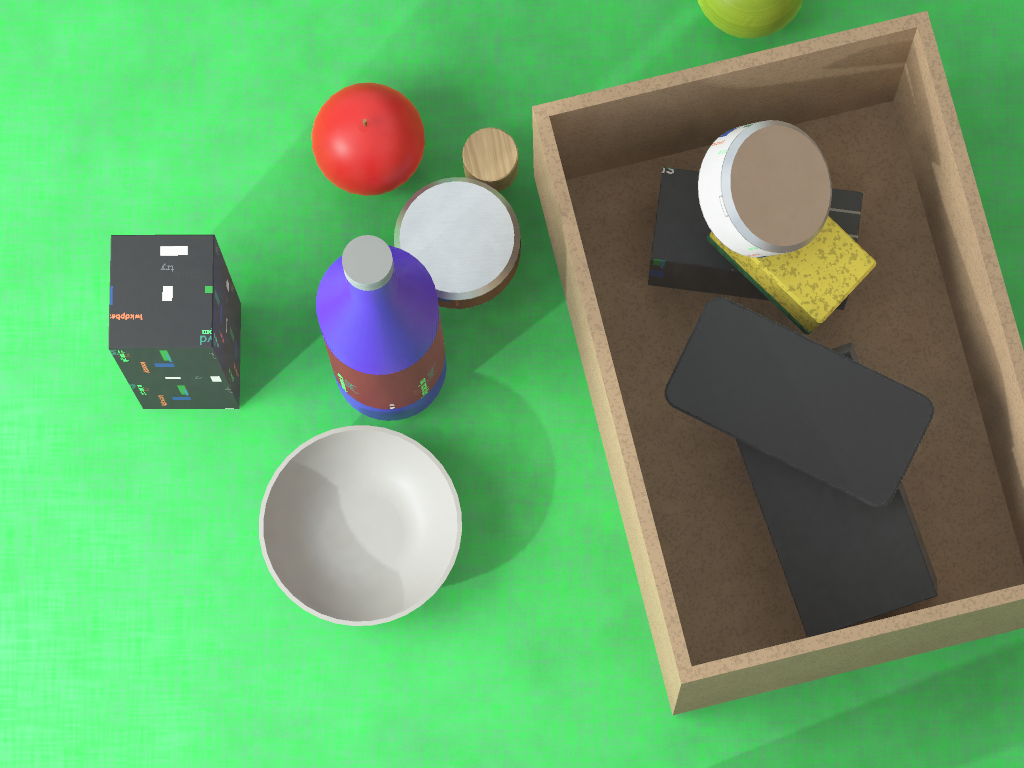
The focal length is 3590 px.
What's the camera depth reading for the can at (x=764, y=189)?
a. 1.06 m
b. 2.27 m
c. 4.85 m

b

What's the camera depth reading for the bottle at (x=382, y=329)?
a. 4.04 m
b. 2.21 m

b

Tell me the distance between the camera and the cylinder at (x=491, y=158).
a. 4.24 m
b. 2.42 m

b

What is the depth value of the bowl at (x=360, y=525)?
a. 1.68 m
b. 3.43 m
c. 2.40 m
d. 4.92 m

c

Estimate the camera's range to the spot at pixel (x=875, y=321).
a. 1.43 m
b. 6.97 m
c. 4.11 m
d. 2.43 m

d

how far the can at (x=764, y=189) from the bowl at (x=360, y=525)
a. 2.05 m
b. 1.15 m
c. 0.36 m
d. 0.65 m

c

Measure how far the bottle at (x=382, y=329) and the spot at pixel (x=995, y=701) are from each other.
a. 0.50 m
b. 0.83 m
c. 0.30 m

a

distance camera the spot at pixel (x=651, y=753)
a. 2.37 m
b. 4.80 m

a

